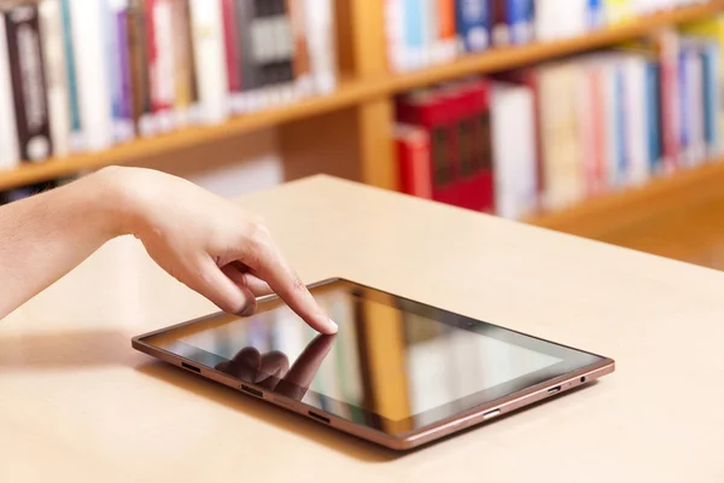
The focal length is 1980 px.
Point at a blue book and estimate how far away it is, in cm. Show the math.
Location: (620, 129)
Edges: (619, 68), (620, 185)
Apparent span = √((620 - 619)² + (185 - 68)²) = 117 px
Physical span ≈ 18.9 cm
Depth = focal length · physical span / apparent span = 1980 · 18.9 / 117 = 319.8 cm
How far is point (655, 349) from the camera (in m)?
1.497
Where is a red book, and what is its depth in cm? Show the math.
Location: (670, 99)
Edges: (667, 33), (671, 172)
Apparent span = √((671 - 667)² + (172 - 33)²) = 139 px
Physical span ≈ 22.8 cm
Depth = focal length · physical span / apparent span = 1980 · 22.8 / 139 = 324.8 cm
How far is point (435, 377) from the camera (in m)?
1.456
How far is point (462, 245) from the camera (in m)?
1.692
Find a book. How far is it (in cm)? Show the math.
Location: (514, 151)
Edges: (511, 83), (517, 219)
Apparent span = √((517 - 511)² + (219 - 83)²) = 136 px
Physical span ≈ 20.7 cm
Depth = focal length · physical span / apparent span = 1980 · 20.7 / 136 = 301.4 cm
